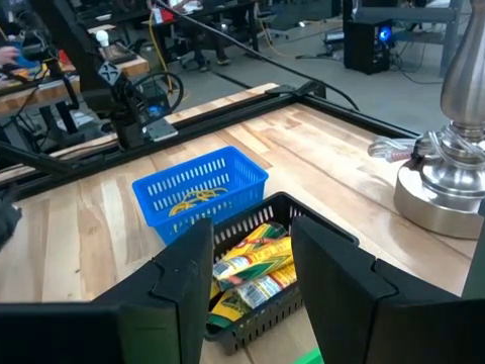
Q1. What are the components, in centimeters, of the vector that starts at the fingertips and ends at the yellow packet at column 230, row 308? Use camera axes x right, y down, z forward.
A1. (-0.7, 9.5, 18.3)

